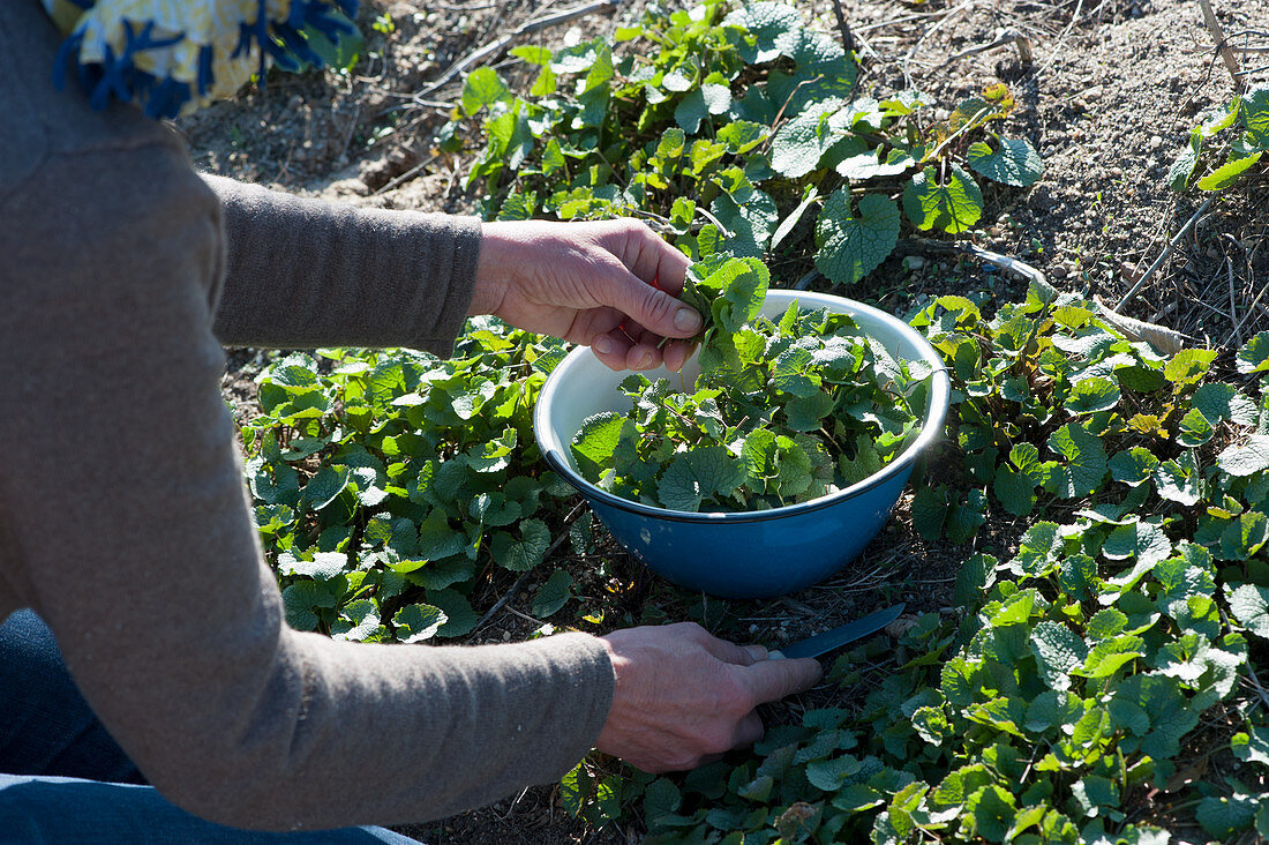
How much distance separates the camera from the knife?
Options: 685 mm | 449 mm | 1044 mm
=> 1044 mm
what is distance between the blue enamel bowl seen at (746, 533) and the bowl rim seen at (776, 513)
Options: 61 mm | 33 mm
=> 33 mm
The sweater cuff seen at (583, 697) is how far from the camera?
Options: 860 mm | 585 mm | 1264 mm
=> 860 mm
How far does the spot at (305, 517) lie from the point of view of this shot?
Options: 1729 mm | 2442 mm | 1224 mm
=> 1224 mm
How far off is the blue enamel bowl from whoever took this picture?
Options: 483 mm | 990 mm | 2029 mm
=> 990 mm
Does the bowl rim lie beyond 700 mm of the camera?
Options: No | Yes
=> Yes
